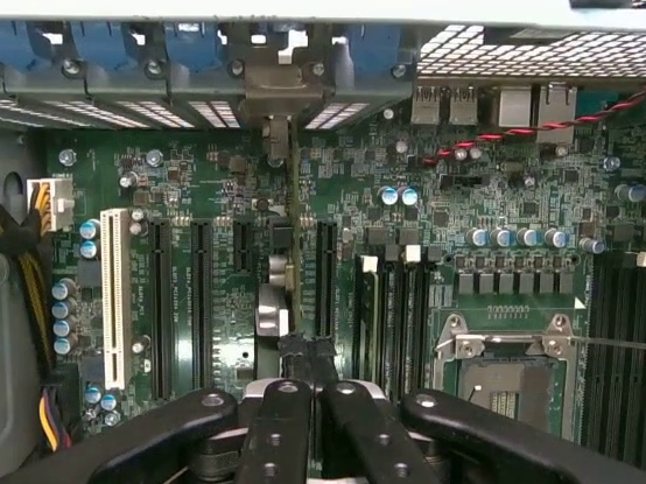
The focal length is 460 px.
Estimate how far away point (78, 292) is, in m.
0.226
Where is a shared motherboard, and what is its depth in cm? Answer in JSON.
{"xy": [443, 271], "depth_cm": 23.2}
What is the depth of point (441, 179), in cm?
22.8
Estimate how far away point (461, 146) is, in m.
0.196
